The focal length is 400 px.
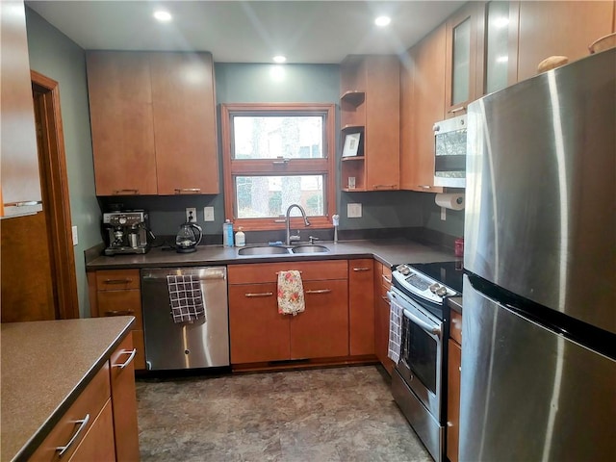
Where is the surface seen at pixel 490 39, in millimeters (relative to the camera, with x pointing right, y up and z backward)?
(885, 927, -1929)

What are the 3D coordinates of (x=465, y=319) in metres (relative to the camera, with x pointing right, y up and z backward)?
(0.56, -0.31, -1.41)

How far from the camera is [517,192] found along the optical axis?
1.06 metres

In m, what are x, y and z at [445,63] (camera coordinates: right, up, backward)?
(0.83, 1.02, -2.41)

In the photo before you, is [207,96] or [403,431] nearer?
[403,431]

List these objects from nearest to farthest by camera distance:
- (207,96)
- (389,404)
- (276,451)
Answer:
(276,451) < (389,404) < (207,96)

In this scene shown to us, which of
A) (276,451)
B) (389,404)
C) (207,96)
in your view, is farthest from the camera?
(207,96)

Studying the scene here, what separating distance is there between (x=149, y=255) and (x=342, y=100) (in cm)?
200

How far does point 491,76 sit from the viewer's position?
1.95 metres

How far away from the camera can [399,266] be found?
8.14 ft

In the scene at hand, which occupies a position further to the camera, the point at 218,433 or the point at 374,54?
the point at 374,54

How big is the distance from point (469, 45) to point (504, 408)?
1842 millimetres

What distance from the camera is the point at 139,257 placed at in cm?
296

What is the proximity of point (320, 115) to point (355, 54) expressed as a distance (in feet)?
1.89

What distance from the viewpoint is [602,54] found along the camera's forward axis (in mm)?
787

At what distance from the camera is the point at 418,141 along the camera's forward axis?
2.83 meters

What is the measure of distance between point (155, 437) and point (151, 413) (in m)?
0.27

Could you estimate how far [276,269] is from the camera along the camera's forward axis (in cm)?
292

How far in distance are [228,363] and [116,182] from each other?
160cm

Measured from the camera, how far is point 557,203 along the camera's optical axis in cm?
91

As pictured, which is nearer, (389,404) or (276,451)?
(276,451)

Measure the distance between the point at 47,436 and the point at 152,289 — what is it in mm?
1890

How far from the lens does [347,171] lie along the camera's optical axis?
3422mm
